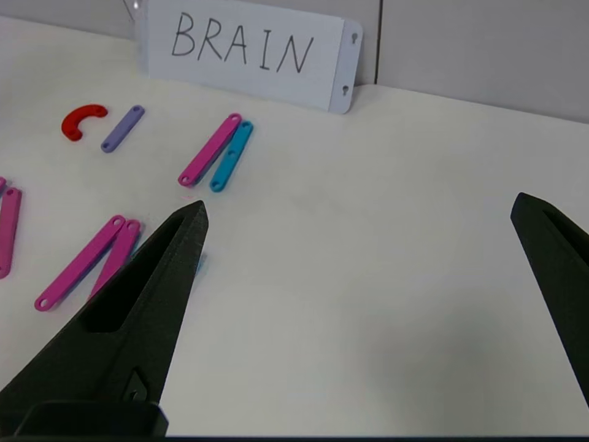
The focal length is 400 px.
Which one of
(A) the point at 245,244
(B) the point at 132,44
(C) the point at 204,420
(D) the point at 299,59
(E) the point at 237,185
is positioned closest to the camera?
(C) the point at 204,420

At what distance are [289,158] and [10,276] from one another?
351 millimetres

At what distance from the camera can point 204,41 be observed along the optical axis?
58.9 centimetres

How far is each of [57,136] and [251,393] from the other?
46.1 cm

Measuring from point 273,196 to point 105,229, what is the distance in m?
0.20

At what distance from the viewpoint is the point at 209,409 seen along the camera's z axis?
1.227ft

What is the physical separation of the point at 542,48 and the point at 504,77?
0.05 m

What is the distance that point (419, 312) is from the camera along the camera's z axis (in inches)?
15.52

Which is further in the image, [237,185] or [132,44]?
[132,44]

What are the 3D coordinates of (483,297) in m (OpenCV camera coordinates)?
(0.195, 0.079, 0.394)

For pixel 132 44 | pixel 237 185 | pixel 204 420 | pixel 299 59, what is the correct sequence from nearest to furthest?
pixel 204 420
pixel 237 185
pixel 299 59
pixel 132 44

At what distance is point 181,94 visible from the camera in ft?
2.01

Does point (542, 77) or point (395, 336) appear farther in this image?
point (542, 77)

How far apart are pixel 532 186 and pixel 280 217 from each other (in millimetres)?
306

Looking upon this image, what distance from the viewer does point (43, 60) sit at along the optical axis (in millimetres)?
695

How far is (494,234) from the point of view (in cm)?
42.9

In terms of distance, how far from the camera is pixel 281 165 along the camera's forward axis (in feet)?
1.70

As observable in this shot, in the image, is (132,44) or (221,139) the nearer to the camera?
(221,139)

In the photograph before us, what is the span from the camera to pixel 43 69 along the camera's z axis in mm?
683

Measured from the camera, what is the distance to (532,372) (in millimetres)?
350

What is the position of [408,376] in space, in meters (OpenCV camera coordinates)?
(0.107, 0.146, 0.363)

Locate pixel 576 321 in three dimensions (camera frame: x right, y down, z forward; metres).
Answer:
(0.068, 0.024, 0.090)

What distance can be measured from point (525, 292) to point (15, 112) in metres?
0.74
